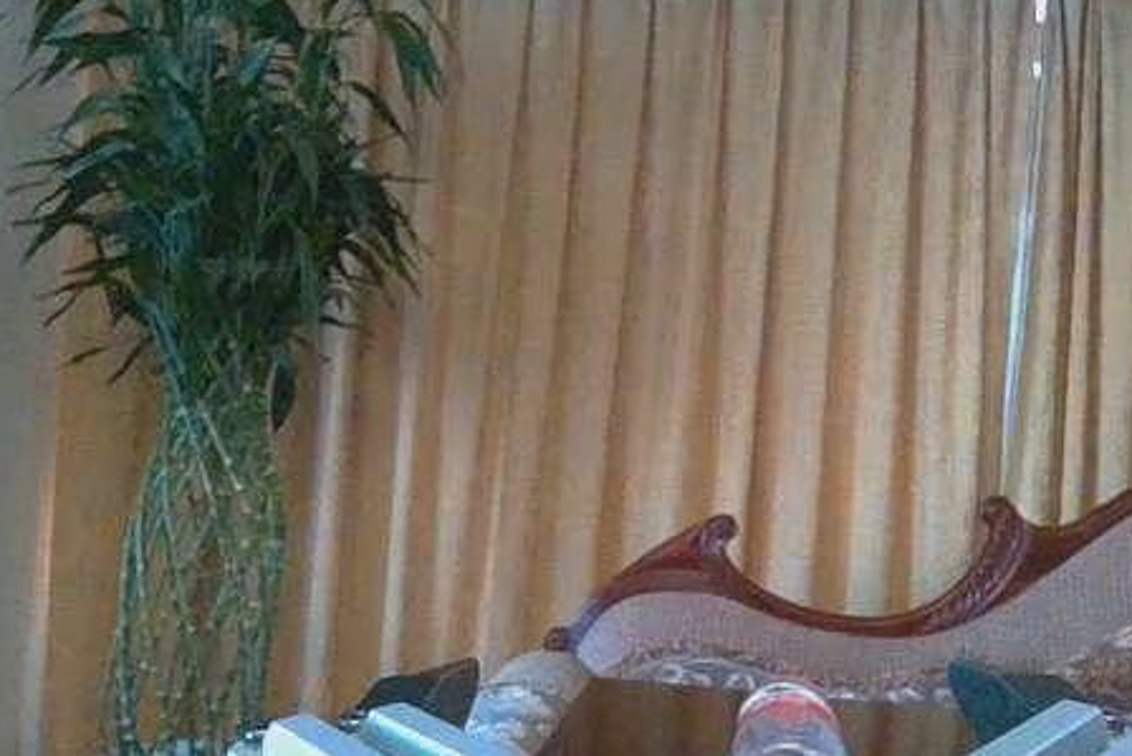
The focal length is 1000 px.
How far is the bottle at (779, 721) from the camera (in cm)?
59.2
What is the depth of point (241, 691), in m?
2.022
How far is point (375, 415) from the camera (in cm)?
261.0
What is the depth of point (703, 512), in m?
2.554
